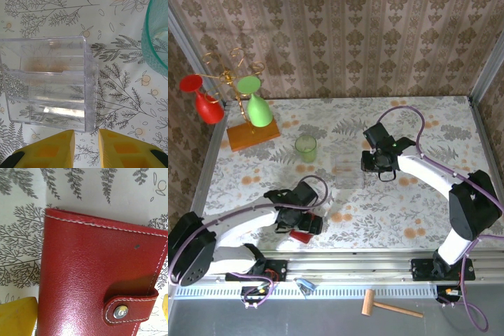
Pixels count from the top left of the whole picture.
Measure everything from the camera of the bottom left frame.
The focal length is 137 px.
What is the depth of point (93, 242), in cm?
7.2
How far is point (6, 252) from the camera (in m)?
0.09
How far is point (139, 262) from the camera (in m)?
0.08
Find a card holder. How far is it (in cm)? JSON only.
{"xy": [96, 273], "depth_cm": 7.8}
